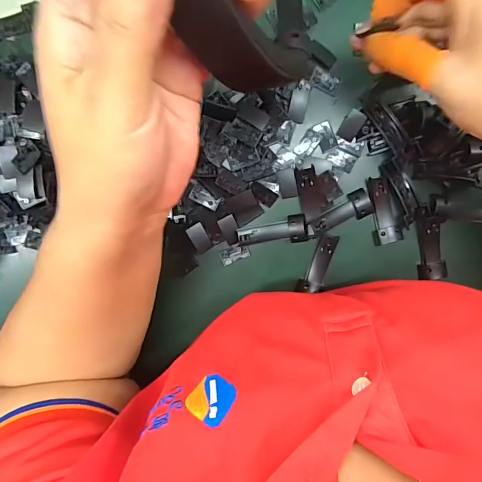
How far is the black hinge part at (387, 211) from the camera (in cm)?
34.8
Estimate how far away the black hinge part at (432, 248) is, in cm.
34.9
